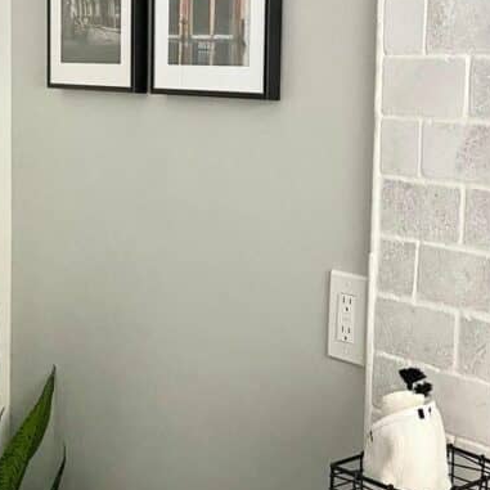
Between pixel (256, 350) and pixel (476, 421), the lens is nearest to pixel (476, 421).
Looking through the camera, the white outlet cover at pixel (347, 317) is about 2.4m away.
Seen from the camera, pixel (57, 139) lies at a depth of 3.0m.
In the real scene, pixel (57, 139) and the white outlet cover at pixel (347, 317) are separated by 0.8m, point to point.
